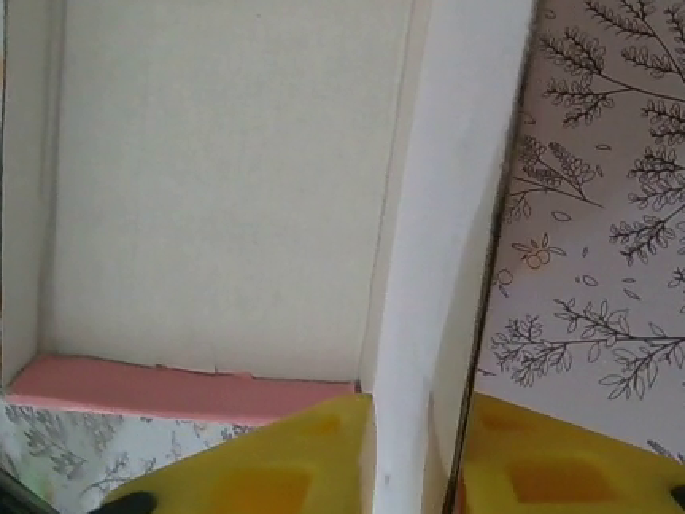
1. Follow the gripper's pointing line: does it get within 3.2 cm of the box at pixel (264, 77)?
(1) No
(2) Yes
1
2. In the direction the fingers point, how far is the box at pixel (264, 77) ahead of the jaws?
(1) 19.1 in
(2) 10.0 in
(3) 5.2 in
3
